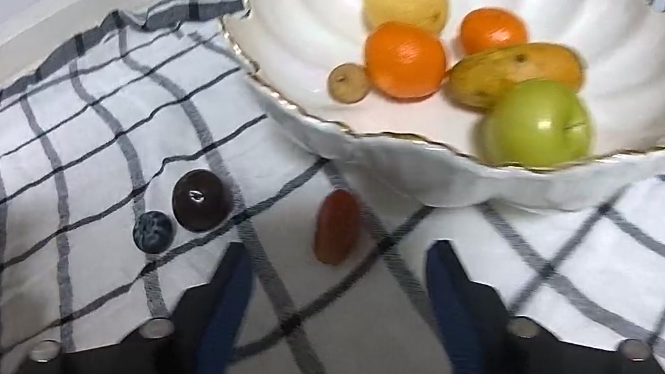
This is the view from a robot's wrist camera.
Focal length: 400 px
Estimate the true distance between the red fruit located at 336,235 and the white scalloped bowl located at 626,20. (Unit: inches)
10.0 in

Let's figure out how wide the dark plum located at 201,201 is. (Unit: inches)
1.1 in

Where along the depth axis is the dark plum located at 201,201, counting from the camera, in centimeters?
17.7 cm

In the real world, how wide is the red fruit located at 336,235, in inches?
0.8 in

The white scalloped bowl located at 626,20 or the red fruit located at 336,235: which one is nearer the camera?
the red fruit

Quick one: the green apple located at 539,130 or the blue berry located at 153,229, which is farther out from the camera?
the blue berry

